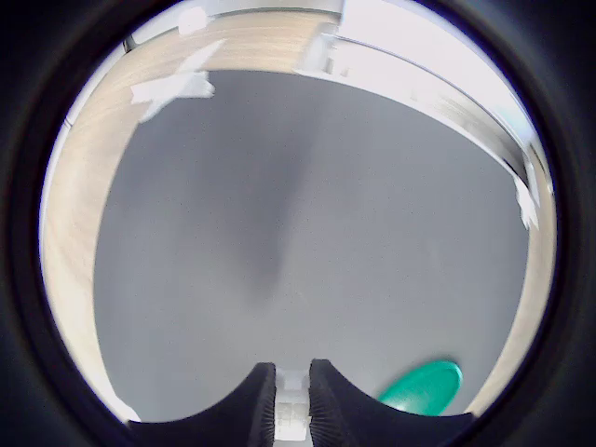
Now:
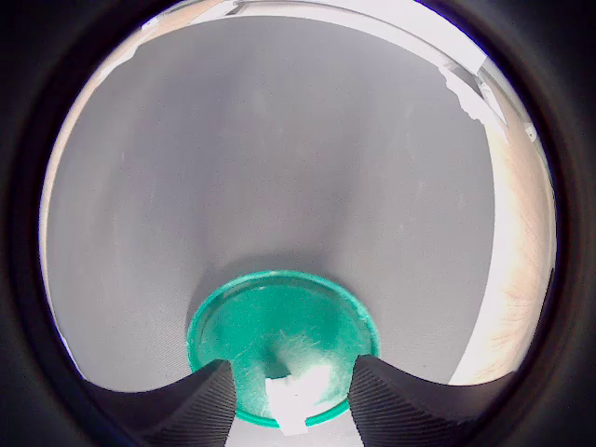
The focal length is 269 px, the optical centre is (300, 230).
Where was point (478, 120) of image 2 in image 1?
[526, 225]
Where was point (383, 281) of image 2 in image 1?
[472, 356]
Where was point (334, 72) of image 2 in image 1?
[476, 216]
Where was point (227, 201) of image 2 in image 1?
[417, 338]
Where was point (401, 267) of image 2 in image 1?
[480, 347]
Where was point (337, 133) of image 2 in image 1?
[474, 279]
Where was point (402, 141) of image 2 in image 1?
[498, 272]
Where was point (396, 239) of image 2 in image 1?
[482, 334]
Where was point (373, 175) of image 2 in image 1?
[483, 302]
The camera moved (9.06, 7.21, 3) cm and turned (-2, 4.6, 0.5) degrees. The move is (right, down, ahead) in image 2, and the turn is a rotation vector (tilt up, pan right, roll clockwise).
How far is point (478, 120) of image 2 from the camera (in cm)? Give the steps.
Match in image 1: (526, 225)
Lens distortion: too large to triangulate
Estimated depth ≈ 13.0 cm
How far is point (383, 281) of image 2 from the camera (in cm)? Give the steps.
Match in image 1: (472, 356)
Lens distortion: too large to triangulate
Estimated depth ≈ 11.0 cm
